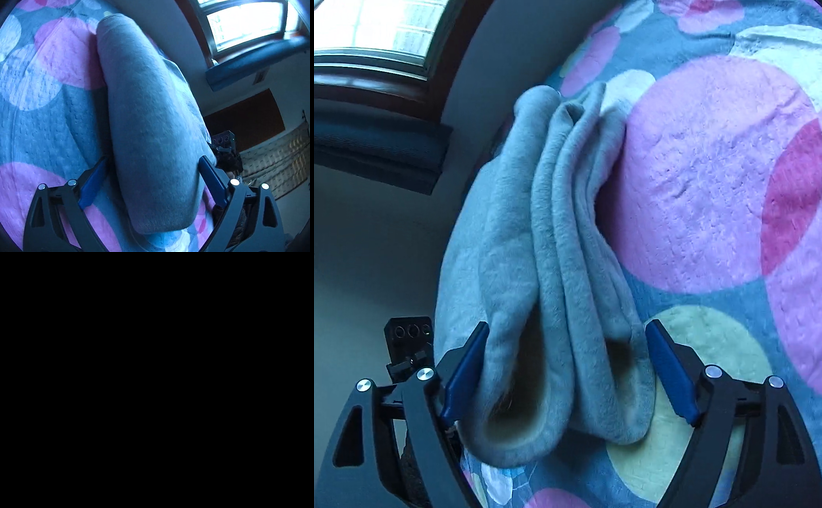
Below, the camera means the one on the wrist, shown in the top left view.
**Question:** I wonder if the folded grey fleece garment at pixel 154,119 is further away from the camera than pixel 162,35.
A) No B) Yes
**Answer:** A

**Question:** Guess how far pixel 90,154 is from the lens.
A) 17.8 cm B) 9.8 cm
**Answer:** B

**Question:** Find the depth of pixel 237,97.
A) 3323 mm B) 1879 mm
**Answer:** B

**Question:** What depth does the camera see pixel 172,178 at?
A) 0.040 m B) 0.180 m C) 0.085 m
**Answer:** C

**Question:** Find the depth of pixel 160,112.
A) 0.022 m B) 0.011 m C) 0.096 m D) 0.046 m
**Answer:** C

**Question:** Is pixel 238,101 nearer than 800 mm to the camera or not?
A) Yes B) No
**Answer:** B

